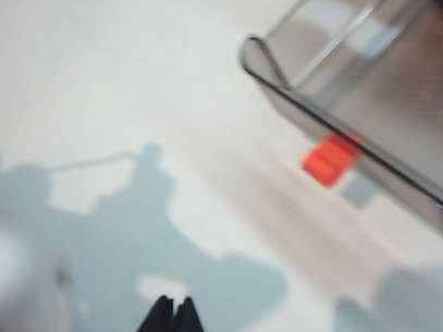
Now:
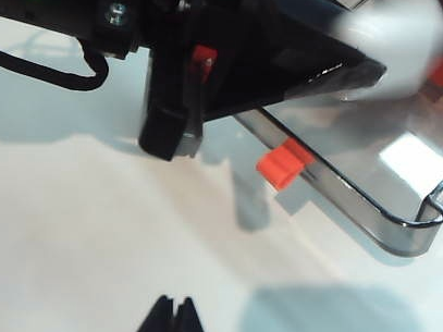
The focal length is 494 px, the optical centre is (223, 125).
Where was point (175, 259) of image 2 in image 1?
[243, 267]
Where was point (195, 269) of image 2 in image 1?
[263, 276]
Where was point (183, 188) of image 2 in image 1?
[245, 193]
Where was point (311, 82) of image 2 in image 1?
moved
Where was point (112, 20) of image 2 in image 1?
moved
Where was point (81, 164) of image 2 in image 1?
[146, 178]
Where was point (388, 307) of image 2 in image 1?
out of view
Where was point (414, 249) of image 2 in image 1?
out of view
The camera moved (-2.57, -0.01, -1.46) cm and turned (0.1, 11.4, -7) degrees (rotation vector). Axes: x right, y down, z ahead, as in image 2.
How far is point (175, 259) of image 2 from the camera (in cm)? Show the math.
In image 1: (243, 267)
Lens distortion: small
Corrected for the turn = (243, 267) rotated by (-0.1, -11.4, 7) degrees = (126, 265)
Shift in x = 126 − 175 = -49 px
Pixels from centre = 126 − 223 = -97 px
Depth = (focal length × move right − pixels from centre × move ahead) ÷ shift = (494 × (-2.57) − (-97) × (-1.46)) ÷ (-49) = (-1269.58 − 141.62) ÷ (-49) = -1411.2 ÷ (-49) = 28.8 cm
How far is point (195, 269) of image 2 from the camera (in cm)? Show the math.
In image 1: (263, 276)
Lens distortion: small
Corrected for the turn = (263, 276) rotated by (-0.1, -11.4, 7) degrees = (146, 276)
Shift in x = 146 − 195 = -49 px
Pixels from centre = 146 − 223 = -77 px
Depth = (focal length × move right − pixels from centre × move ahead) ÷ shift = (494 × (-2.57) − (-77) × (-1.46)) ÷ (-49) = (-1269.58 − 112.42) ÷ (-49) = -1382 ÷ (-49) = 28.2 cm
